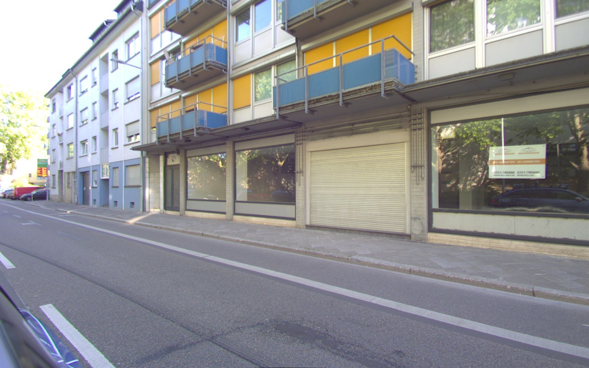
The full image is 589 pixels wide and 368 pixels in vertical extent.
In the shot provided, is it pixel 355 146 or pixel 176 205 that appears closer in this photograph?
pixel 355 146

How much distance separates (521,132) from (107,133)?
89.6ft

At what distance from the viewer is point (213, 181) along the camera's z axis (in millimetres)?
17036

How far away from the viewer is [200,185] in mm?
16461

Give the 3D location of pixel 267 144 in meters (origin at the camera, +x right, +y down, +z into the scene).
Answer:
(-0.88, -1.44, 11.79)

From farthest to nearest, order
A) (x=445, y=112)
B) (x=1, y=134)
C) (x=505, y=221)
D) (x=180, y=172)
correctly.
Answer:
(x=1, y=134), (x=180, y=172), (x=445, y=112), (x=505, y=221)

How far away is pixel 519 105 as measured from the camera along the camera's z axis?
21.6ft

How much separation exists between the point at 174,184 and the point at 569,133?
16.3 meters

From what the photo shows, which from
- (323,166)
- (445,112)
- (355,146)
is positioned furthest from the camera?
(323,166)

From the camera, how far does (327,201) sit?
9.95m

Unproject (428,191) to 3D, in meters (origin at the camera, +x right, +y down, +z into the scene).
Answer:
(3.51, 0.22, 7.79)

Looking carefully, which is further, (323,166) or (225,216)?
(225,216)

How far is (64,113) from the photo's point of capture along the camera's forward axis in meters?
32.2

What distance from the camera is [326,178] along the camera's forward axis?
391 inches

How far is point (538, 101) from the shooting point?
252 inches

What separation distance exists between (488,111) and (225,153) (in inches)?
393

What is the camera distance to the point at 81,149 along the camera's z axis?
28.6 m

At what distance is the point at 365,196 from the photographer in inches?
355

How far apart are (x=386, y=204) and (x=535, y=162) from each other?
3.41 m

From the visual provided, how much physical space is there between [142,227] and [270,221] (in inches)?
238

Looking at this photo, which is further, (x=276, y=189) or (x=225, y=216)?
(x=276, y=189)

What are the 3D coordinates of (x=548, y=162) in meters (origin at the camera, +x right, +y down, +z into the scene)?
(5.31, -0.41, 6.29)

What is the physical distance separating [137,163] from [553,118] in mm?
20135
